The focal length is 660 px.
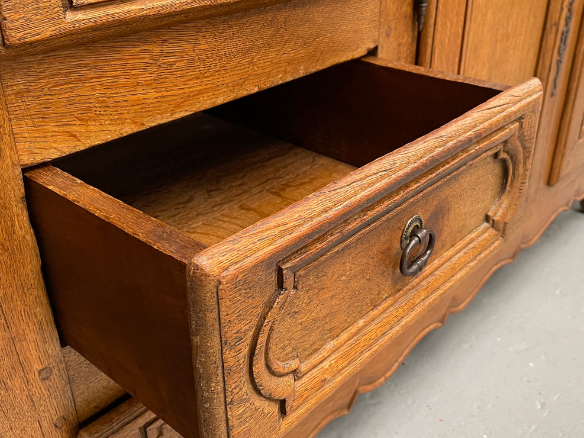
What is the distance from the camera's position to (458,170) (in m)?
0.65

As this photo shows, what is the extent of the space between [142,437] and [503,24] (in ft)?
2.81

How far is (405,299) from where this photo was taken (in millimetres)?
678

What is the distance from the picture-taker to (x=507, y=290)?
1.62 m

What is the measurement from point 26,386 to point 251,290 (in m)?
0.30

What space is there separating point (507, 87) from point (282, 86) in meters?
0.36

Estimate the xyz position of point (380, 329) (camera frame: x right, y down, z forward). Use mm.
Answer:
(88, 109, 648)

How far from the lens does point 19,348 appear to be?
23.9 inches

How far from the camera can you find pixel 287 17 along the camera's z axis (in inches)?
27.6

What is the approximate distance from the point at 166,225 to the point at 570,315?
132 cm

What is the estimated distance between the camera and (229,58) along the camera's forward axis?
0.66 meters

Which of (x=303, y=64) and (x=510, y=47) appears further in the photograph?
(x=510, y=47)

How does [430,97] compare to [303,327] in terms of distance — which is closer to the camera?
[303,327]

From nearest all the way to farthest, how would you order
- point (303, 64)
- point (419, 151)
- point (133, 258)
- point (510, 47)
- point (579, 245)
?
point (133, 258)
point (419, 151)
point (303, 64)
point (510, 47)
point (579, 245)

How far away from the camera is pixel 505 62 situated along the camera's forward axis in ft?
3.81

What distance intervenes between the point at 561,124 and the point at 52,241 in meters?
1.21

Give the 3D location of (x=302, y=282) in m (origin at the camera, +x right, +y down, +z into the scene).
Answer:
(0.01, 0.05, 0.51)

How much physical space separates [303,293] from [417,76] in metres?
0.37

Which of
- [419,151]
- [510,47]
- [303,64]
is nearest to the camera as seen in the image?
[419,151]

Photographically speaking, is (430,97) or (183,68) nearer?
(183,68)

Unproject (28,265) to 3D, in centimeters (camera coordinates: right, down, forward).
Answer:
(-23, 4, 59)

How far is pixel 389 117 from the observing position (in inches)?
32.9

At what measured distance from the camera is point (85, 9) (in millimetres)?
504
